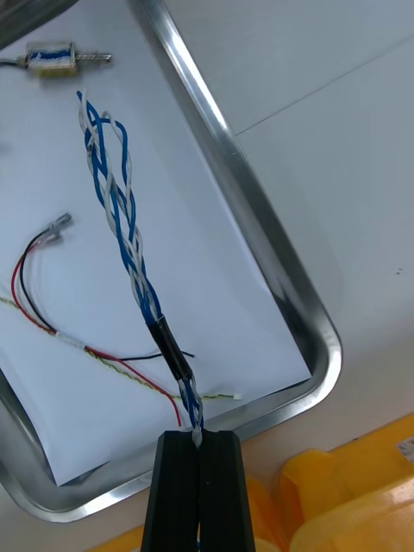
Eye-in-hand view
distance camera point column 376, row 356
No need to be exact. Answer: 25 cm from the camera.
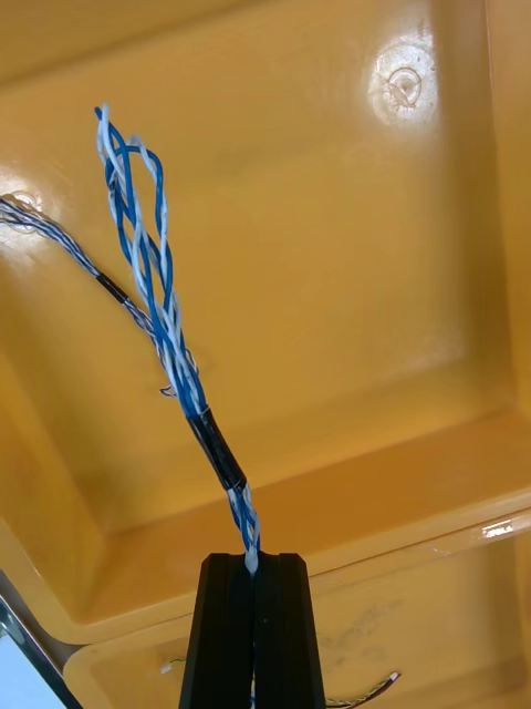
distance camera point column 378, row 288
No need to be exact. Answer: 26 cm from the camera.
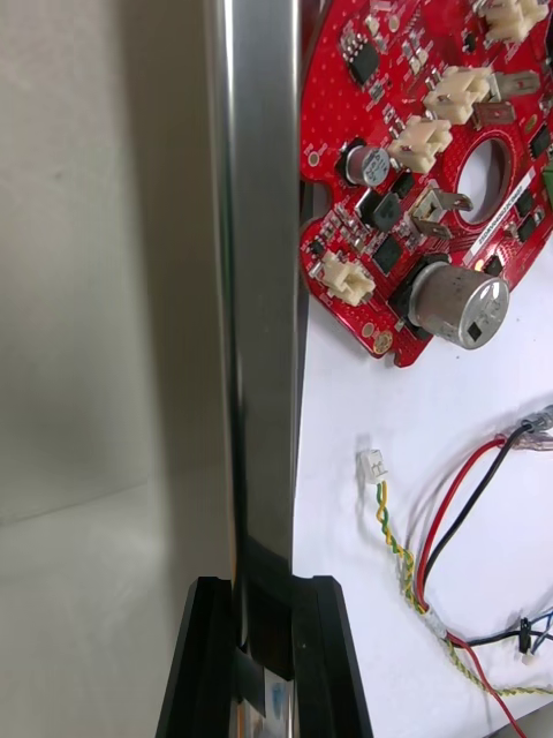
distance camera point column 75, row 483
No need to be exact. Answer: 10 cm from the camera.
